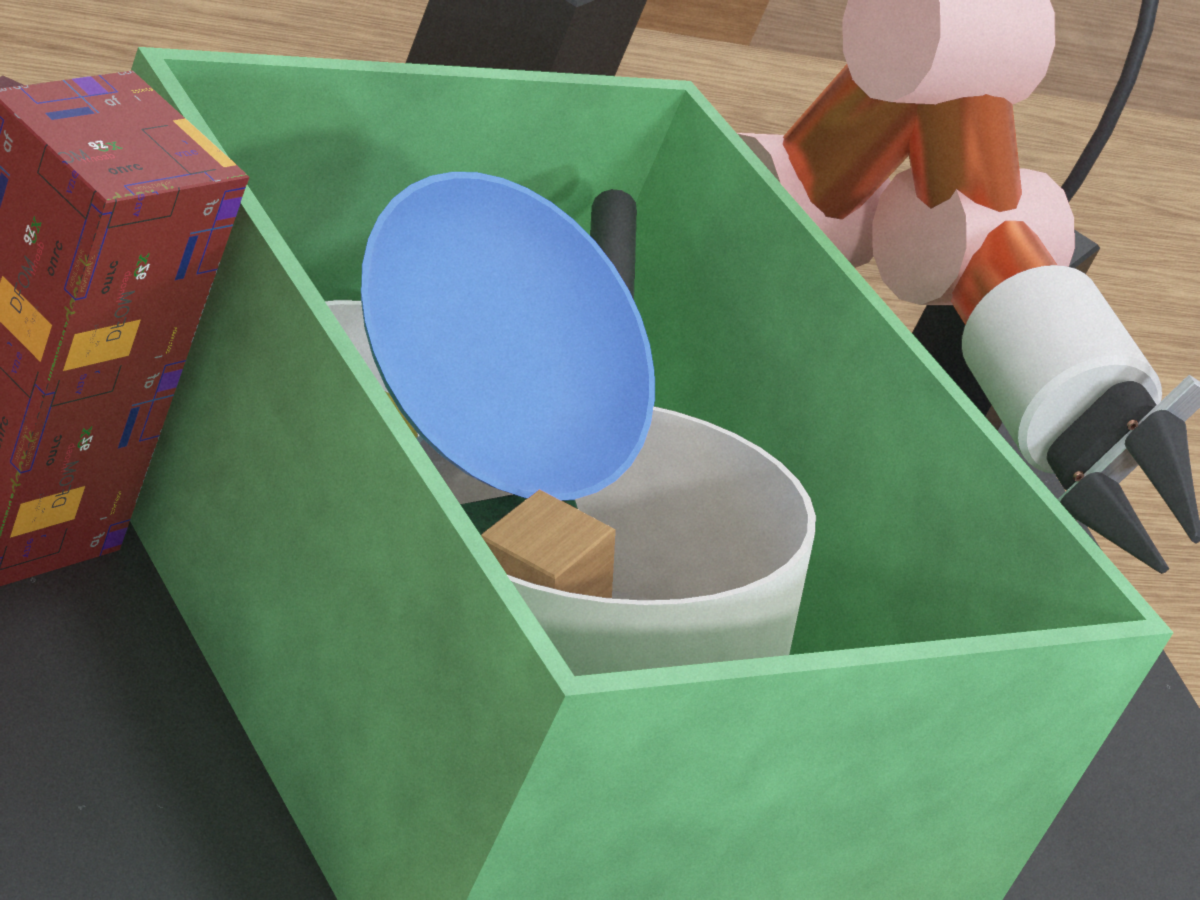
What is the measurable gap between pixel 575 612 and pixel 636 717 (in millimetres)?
85

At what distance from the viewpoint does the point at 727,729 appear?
0.972 m

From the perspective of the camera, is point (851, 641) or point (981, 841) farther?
point (851, 641)

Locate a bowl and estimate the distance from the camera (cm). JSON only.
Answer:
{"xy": [507, 336], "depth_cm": 114.7}

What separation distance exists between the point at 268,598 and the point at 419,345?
0.124 m

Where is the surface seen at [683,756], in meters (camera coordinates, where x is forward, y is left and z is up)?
(0.970, -0.030, -0.111)

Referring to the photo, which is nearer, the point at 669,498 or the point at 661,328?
the point at 669,498

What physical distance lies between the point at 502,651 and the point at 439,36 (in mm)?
640

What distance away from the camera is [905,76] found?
4.062ft

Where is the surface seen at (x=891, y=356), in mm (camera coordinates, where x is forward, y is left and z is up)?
(1204, -130, 42)

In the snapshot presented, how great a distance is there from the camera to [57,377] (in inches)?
41.16

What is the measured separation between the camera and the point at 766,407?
1276 mm

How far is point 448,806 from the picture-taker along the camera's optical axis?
3.187 ft

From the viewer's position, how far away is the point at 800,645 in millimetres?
1262

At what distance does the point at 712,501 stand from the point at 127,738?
0.270m

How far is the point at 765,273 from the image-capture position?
4.179ft

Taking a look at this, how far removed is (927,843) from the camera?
3.618 feet

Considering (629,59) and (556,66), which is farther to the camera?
(629,59)
